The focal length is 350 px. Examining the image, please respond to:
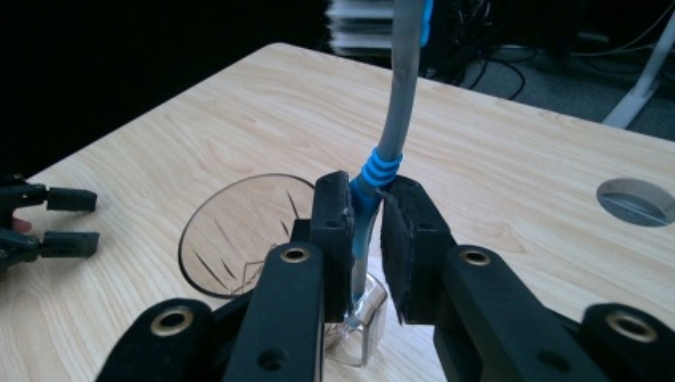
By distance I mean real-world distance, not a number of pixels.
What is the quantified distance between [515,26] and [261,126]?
1.85 metres

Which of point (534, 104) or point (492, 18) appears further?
point (492, 18)

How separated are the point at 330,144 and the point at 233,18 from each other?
25.07 inches

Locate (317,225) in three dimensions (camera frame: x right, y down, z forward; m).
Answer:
(-0.004, 0.008, 0.079)

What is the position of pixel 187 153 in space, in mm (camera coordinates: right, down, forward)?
(-177, -44, 408)

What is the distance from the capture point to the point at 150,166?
405mm

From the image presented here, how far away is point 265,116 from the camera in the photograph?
0.43 m

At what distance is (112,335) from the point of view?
10.12 inches

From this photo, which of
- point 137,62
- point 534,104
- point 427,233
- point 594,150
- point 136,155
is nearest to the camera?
point 427,233

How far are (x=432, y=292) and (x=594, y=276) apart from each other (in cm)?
21.1

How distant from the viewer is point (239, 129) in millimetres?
425

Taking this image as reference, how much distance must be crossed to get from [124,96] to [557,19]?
1514 millimetres

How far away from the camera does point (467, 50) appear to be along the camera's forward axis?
1.63 m

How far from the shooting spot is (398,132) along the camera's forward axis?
0.287ft

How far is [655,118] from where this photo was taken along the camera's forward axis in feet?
4.14

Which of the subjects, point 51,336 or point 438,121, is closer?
point 51,336

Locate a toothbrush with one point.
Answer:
[395,120]

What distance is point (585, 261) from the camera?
0.768 ft
